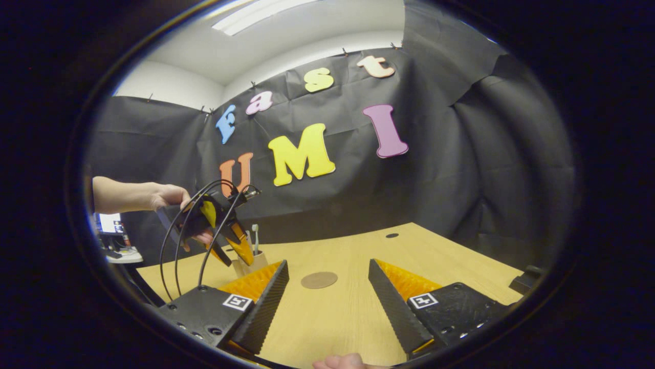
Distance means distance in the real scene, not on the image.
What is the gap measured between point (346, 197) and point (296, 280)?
0.49 m

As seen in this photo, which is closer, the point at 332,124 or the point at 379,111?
the point at 379,111

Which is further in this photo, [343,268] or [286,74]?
[286,74]

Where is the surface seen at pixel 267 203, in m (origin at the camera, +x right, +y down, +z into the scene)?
(-0.347, 0.089, 0.882)

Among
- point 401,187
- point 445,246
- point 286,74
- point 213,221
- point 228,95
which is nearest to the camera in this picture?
point 213,221

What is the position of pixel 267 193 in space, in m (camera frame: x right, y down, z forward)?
(-0.354, 0.030, 0.894)

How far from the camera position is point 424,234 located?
0.49 meters

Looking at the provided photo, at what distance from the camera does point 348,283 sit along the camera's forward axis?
0.31 meters

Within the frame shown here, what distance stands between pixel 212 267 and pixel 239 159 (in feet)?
2.71

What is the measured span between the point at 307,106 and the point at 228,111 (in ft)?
2.86

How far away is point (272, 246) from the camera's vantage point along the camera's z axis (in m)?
0.81

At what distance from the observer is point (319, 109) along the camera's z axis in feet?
2.87

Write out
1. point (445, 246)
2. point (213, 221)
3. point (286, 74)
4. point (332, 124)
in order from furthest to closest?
point (286, 74)
point (332, 124)
point (445, 246)
point (213, 221)

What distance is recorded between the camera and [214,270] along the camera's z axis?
42.5 cm

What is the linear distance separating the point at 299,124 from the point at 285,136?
0.12 m

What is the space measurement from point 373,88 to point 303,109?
454mm

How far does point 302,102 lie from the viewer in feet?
3.03

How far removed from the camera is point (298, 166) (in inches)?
33.73

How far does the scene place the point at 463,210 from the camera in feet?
1.81

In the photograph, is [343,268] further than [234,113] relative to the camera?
No

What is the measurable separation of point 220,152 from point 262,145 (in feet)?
1.58

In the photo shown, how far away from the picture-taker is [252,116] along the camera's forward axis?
1.03m

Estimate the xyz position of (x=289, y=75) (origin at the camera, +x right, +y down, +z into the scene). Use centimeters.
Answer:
(-31.6, -102.3, 97.3)
